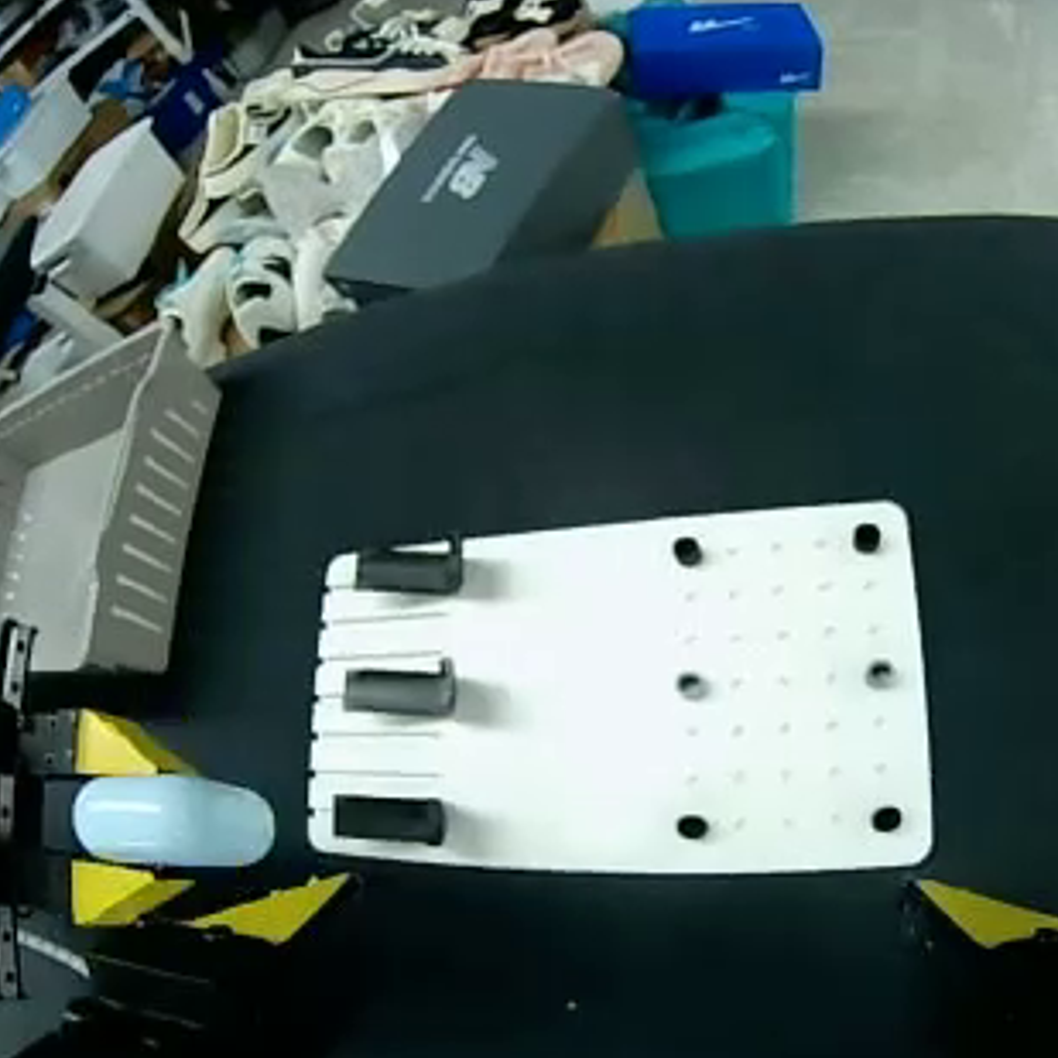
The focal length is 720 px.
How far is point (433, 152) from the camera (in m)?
0.647
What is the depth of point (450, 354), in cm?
40.5
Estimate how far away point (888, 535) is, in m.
0.306
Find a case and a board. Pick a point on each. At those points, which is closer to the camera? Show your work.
Case: at (183, 823), depth ≈ 14.3 cm
Board: at (754, 655), depth ≈ 30.7 cm
Comparison: 14.3 < 30.7
Answer: case
